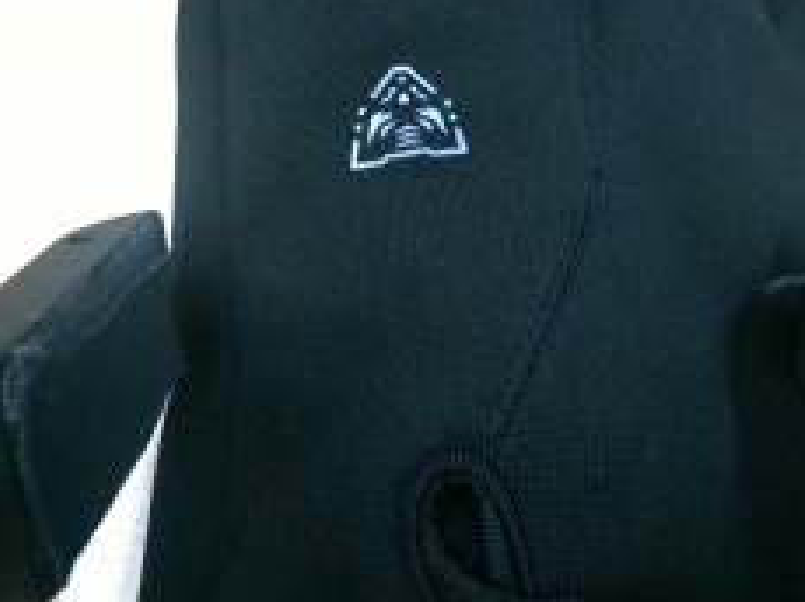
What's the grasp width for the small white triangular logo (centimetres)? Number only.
1.3
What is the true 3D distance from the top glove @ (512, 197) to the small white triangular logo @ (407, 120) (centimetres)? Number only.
1.8
